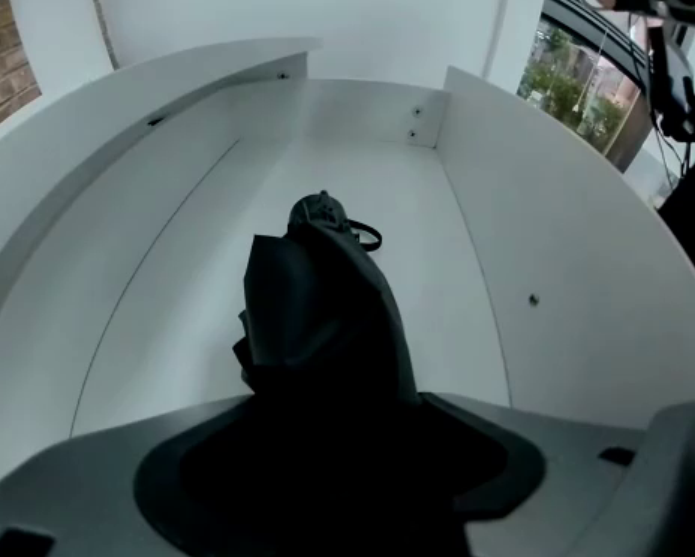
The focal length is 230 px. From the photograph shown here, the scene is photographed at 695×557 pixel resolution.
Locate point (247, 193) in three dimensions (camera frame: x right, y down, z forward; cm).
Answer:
(-10.0, -8.6, 21.0)

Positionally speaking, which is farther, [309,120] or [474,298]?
[309,120]

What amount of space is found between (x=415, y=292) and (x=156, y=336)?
18.2cm

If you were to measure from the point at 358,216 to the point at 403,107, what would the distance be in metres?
0.174

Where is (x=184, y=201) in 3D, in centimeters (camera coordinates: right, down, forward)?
(-17.5, -8.4, 20.7)

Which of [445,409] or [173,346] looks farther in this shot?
[173,346]

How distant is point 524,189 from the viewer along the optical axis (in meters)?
0.113

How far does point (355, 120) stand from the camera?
0.258 meters

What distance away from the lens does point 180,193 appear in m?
0.199

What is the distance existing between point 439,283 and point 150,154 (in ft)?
0.878

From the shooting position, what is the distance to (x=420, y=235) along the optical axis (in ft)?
0.591

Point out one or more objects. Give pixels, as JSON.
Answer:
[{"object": "drawer", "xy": [571, 327]}, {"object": "umbrella", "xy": [319, 298]}]

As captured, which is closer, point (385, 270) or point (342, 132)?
point (385, 270)

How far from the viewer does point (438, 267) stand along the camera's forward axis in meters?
0.163

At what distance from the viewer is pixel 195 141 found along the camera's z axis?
0.203 metres

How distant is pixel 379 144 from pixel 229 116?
0.682ft

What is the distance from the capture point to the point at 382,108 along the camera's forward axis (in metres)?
0.242

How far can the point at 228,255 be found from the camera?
16.6 cm
